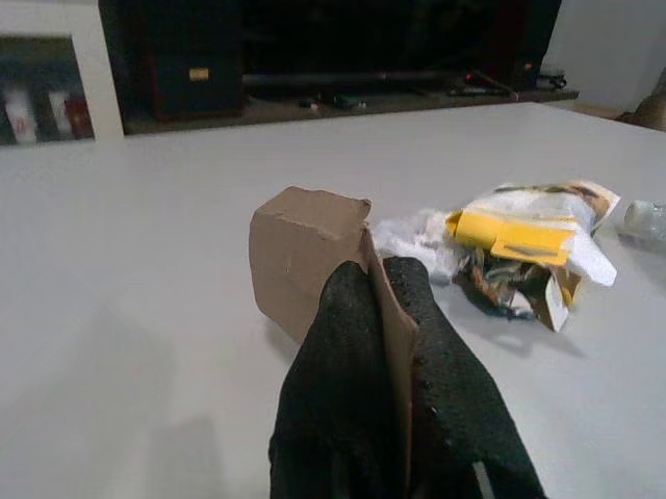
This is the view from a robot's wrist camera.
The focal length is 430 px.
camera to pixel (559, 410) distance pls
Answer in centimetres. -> Maybe 21 cm.
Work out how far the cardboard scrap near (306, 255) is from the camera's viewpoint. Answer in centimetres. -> The camera is 13 cm from the cardboard scrap near (306, 255).
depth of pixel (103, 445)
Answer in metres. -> Roughly 0.18 m.
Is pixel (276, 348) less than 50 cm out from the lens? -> yes
